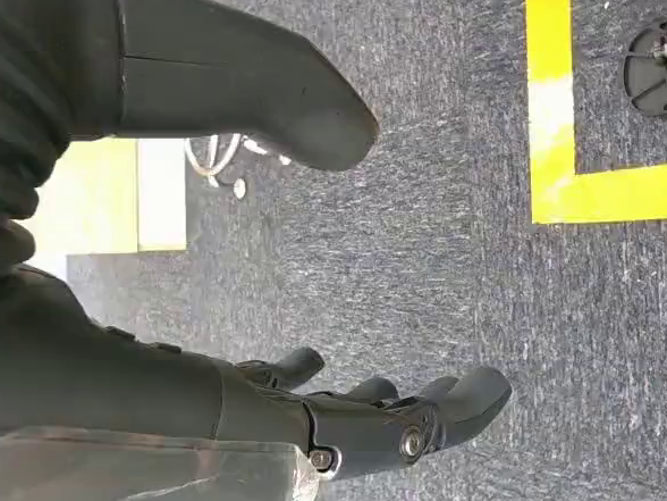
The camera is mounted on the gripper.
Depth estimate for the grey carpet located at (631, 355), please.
544 mm.

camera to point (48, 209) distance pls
1264 mm.

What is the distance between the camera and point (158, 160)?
1310 mm.

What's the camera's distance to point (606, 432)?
570 mm.

